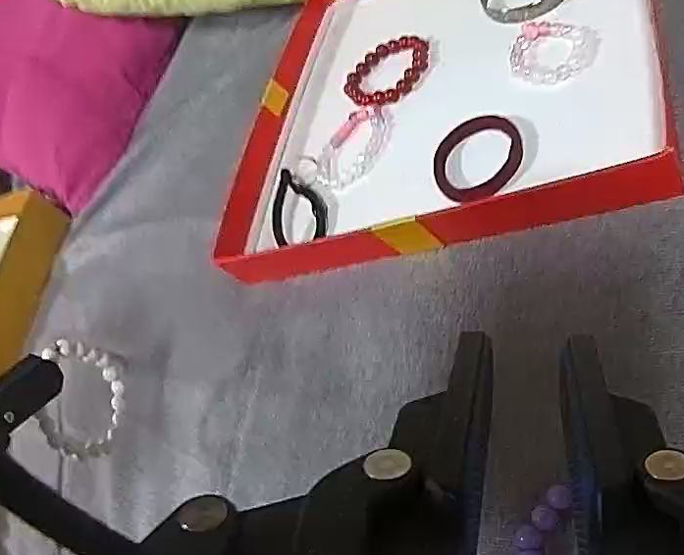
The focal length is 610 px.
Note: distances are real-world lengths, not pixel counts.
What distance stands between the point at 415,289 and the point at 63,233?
0.487 metres

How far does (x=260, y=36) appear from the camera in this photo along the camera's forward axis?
536mm

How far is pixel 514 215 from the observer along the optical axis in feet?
0.823

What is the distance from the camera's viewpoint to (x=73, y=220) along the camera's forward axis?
2.002ft

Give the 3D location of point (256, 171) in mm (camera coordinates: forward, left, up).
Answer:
(399, 59, 69)

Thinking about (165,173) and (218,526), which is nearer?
(218,526)

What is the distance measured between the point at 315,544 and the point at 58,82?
0.660 m

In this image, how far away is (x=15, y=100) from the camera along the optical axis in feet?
1.987

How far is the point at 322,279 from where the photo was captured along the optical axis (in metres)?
0.327

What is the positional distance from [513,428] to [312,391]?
4.25 inches

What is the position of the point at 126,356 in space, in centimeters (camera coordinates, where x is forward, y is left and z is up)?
(41.5, 15.8, -5.9)

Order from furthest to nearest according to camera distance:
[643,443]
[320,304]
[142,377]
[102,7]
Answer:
[102,7] → [142,377] → [320,304] → [643,443]

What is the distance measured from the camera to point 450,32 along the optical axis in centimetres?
36.1

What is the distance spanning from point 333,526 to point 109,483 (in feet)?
1.160

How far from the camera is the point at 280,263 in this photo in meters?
0.333

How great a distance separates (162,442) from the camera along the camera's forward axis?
34.8 cm

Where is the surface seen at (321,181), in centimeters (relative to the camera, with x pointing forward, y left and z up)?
(36.6, 1.3, 5.7)

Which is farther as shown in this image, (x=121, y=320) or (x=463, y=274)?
(x=121, y=320)

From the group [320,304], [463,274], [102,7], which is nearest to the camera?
[463,274]

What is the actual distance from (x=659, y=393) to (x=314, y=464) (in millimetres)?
157

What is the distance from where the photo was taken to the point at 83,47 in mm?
599

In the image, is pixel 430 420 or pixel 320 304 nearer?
pixel 430 420

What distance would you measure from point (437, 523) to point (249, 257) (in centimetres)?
27.0
